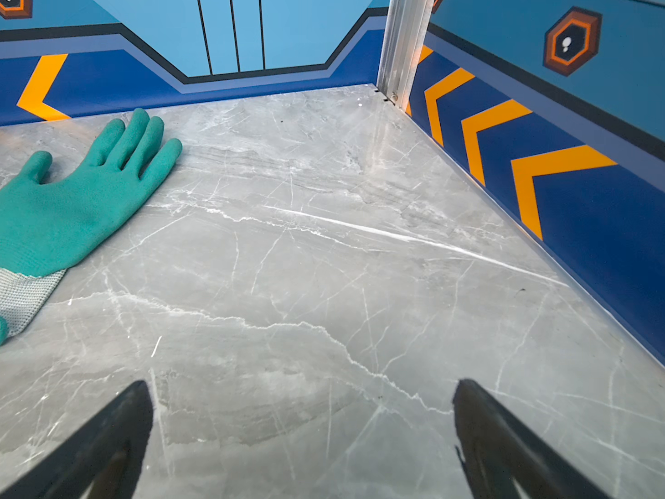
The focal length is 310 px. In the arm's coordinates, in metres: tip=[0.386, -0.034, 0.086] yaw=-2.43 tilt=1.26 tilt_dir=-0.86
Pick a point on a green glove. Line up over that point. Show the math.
Green glove: at (43, 225)
Where the gripper would land: (298, 453)
Offset right in the image ≈ -0.179 m
Offset up in the image ≈ 0.121 m
Image right, in the arm's axes = (cos(yaw), sin(yaw)) = (cos(-2.43), sin(-2.43)) = (-0.757, -0.653)
Image up, in the arm's axes = (-sin(yaw), cos(yaw)) = (0.653, -0.757)
Move = offset right × image right + offset up × image up = -0.179 × (-0.757, -0.653) + 0.121 × (0.653, -0.757) = (0.215, 0.025) m
Goal = tip + move = (0.386, -0.034) + (0.215, 0.025) = (0.601, -0.009) m
Length of the move = √(0.215² + 0.025²) = 0.216 m
Lined up before the move (within 0.02 m)? 0.216 ≥ 0.02, so no
